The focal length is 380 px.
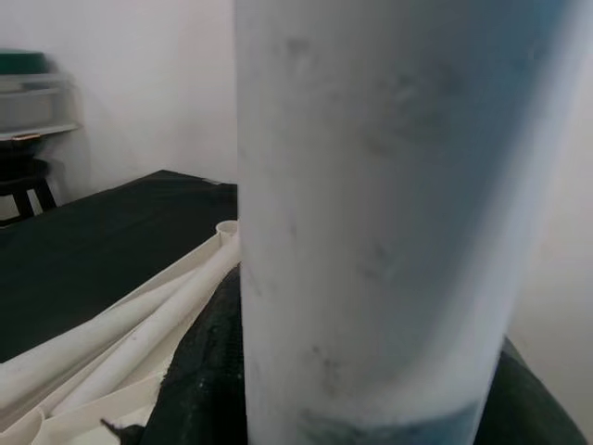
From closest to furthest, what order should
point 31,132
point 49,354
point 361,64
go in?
1. point 361,64
2. point 49,354
3. point 31,132

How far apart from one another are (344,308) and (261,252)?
0.017 meters

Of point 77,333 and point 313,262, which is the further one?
point 77,333

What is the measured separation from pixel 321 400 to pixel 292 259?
0.026 metres

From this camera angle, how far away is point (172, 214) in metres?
0.789

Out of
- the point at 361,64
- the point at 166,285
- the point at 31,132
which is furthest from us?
the point at 31,132

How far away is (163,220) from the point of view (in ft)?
2.524

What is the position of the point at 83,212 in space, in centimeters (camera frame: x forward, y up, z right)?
(78.6, 2.3, -45.8)

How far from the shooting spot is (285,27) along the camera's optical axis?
2.02 inches

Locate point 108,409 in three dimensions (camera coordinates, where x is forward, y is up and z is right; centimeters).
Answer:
(34.5, -17.1, -17.8)

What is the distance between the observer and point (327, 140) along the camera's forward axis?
0.053m

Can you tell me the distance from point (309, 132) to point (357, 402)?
46 mm

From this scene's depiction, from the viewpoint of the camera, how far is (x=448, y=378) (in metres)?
0.065

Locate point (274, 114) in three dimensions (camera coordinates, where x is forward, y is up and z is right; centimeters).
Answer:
(5.7, 1.6, -0.4)

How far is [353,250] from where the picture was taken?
0.186 ft

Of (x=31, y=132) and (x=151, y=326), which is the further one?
(x=31, y=132)

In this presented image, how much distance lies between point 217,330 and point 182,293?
42.0 cm

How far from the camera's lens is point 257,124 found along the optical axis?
0.197 feet

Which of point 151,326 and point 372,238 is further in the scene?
point 151,326

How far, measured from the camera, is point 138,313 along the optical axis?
0.435 meters

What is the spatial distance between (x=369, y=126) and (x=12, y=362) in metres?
0.422

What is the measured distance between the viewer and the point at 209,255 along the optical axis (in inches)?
23.00
